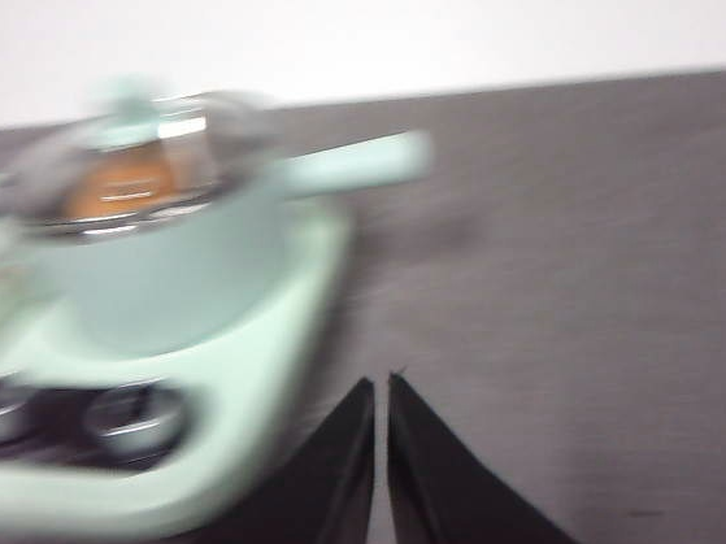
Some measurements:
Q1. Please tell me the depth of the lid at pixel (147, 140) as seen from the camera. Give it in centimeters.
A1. Depth: 33.0 cm.

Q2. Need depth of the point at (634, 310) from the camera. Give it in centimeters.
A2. About 38.2 cm.

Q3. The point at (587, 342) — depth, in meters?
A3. Around 0.367 m.

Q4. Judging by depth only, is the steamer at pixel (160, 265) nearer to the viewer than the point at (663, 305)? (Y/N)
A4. Y

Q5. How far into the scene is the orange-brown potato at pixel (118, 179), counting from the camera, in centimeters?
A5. 33.3 cm, roughly.

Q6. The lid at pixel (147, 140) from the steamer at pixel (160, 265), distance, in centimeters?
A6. Straight line: 7.6 cm.

